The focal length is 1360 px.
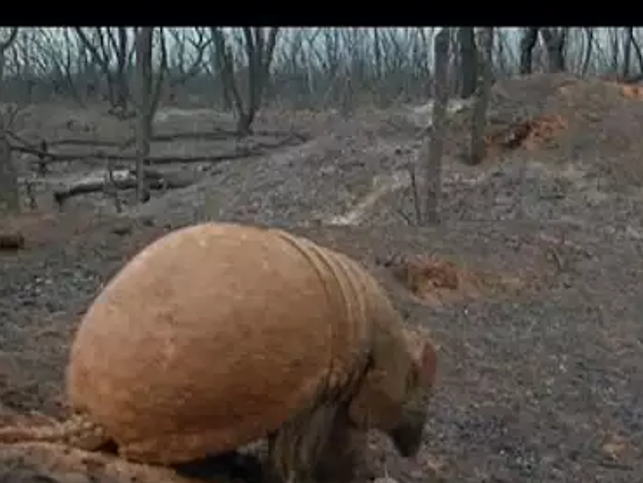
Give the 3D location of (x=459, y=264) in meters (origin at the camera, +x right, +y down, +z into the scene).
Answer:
(1.06, 0.17, 10.43)

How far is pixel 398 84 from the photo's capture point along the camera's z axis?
3696cm

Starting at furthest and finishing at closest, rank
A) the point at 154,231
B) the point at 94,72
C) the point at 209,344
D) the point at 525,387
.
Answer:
the point at 94,72 > the point at 154,231 > the point at 525,387 > the point at 209,344

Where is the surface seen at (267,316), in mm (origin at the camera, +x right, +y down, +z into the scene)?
(-201, 280, 5101)

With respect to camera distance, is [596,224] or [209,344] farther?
[596,224]

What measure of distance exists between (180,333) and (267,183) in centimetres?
1034

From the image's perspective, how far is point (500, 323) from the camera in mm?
9482

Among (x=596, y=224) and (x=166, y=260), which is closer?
(x=166, y=260)

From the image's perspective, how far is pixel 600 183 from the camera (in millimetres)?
14073

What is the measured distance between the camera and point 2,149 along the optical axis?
494 inches

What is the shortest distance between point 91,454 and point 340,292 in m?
1.13

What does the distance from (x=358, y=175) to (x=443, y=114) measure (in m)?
2.44

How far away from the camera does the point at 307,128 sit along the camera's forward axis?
26597 millimetres

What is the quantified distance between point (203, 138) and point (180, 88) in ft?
42.4

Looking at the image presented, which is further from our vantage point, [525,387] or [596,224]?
[596,224]

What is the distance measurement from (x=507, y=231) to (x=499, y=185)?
219cm

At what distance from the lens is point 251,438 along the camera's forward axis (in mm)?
5173

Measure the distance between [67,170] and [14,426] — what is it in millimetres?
18594

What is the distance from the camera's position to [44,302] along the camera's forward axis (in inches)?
322

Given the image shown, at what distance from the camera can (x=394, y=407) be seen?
18.6ft

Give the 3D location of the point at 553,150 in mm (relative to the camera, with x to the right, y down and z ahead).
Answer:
(2579, -1009, 15031)

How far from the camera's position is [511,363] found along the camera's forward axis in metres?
8.73

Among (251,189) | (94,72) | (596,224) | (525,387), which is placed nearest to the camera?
(525,387)
